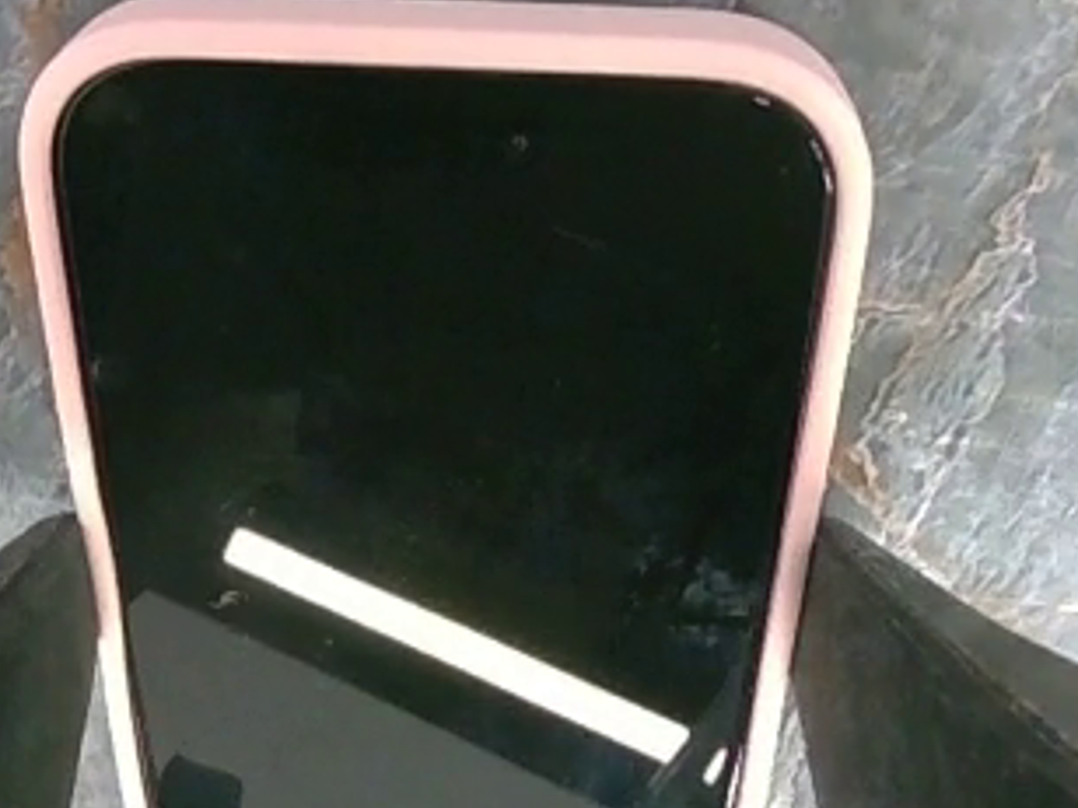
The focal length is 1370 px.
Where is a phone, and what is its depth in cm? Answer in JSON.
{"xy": [446, 302], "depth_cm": 12.6}
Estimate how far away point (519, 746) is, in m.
0.154
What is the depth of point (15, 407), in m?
0.149
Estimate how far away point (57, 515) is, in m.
0.143
